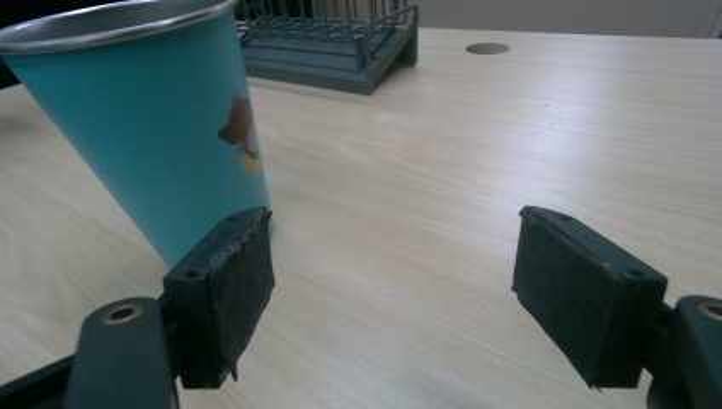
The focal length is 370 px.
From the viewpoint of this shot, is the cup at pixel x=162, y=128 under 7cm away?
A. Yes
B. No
B.

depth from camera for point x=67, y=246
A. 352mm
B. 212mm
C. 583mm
B.

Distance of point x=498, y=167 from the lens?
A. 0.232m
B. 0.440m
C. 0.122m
A.

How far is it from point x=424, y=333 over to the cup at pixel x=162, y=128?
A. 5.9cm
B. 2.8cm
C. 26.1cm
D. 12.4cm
D.

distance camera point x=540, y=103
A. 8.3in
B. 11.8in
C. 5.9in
B.

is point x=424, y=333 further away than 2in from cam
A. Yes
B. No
A.

